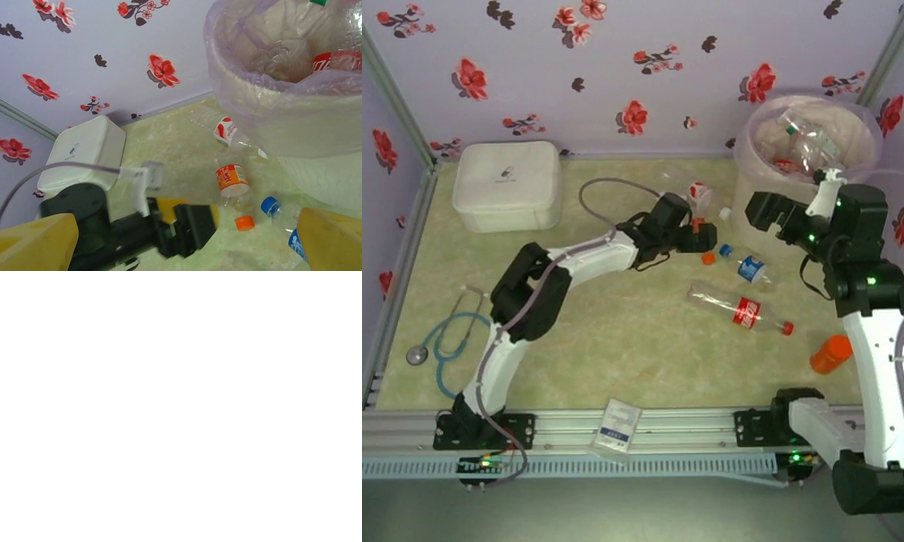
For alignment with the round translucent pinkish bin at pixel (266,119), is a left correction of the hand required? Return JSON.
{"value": false}
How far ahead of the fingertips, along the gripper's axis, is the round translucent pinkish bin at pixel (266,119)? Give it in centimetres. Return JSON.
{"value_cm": 8.9}
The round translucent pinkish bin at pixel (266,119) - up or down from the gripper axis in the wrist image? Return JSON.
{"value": "up"}
